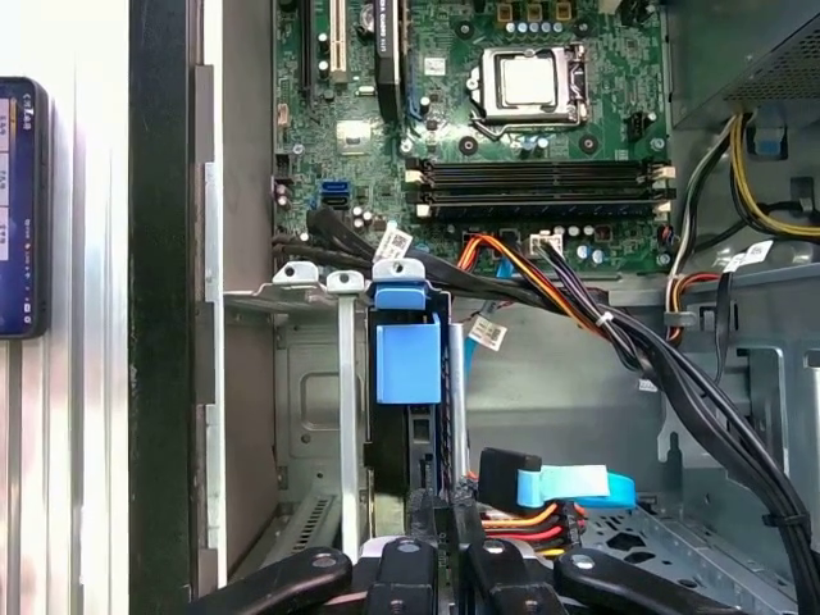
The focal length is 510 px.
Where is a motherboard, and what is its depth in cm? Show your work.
Location: (451, 121)
Edges: (276, 137), (666, 137)
Size in pixels = 666 - 276 = 390 px
True size ≈ 24.4 cm
Distance from the camera = focal length × true size / size in pixels = 510 × 24.4 / 390 = 31.9 cm
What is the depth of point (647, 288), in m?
0.32
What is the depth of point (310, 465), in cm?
31.6
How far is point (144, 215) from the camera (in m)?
0.15
